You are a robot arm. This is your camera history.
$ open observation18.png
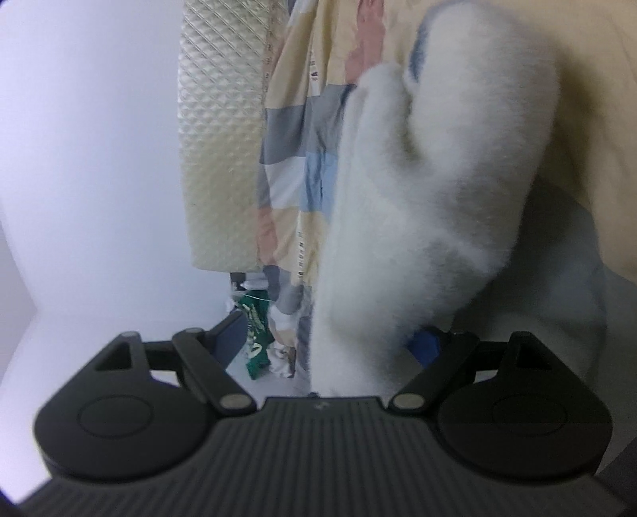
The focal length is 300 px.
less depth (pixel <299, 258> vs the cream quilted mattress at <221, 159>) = pixel <299, 258>
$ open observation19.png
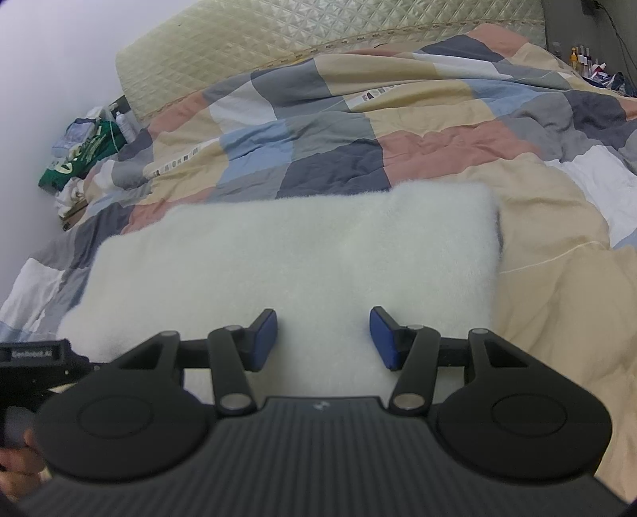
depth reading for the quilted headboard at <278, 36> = 0.860 m
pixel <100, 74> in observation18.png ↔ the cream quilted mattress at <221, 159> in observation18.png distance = 0.781 m
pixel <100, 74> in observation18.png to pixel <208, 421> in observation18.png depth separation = 0.839 m
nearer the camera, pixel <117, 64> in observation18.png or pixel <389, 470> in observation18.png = pixel <389, 470> in observation18.png
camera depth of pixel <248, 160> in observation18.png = 1.167 m
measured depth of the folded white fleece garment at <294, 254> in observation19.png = 0.183 m
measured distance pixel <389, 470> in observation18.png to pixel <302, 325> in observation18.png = 0.769 m
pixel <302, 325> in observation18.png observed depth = 0.782 m
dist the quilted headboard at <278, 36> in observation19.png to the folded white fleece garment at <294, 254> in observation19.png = 1.029 m
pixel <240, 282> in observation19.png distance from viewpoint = 0.174 m
